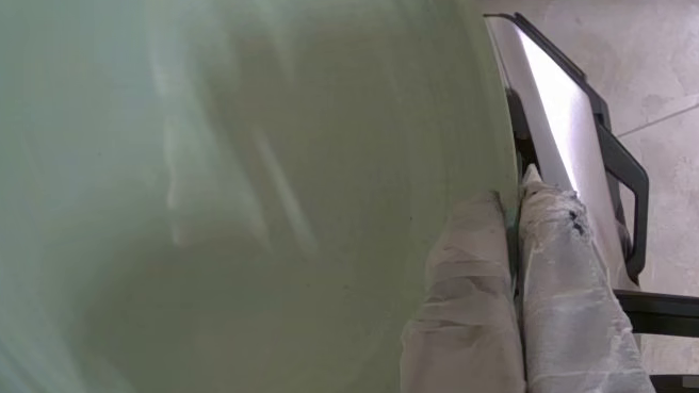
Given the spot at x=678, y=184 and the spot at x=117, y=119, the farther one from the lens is the spot at x=678, y=184.
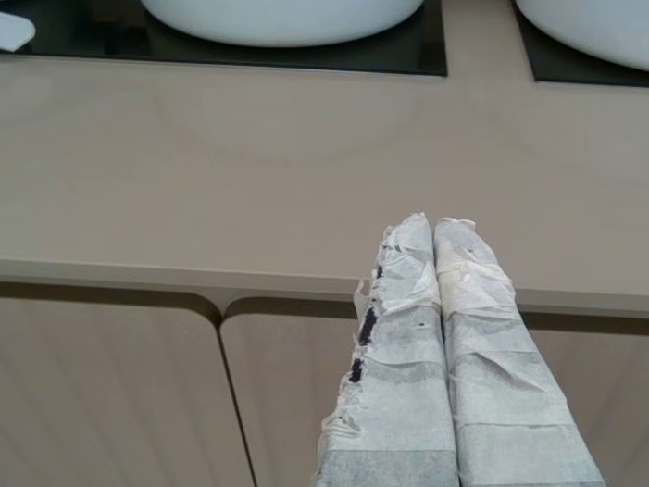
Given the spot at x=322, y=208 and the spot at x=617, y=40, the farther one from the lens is the spot at x=617, y=40.
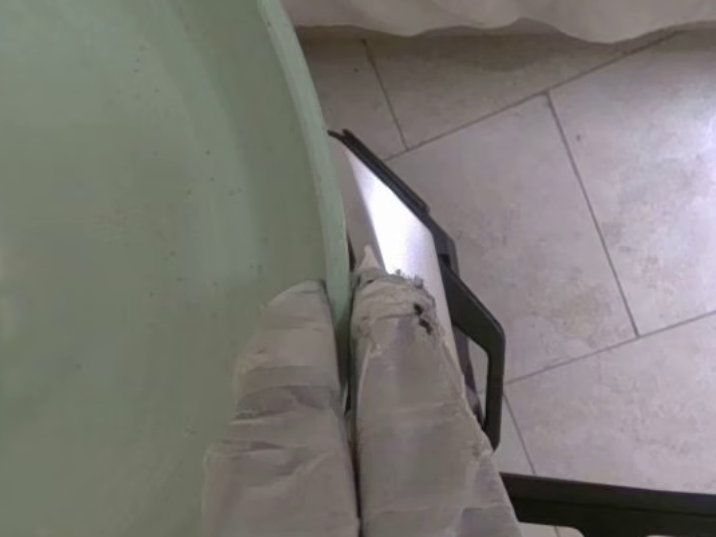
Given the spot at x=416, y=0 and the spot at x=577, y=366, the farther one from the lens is the spot at x=577, y=366.
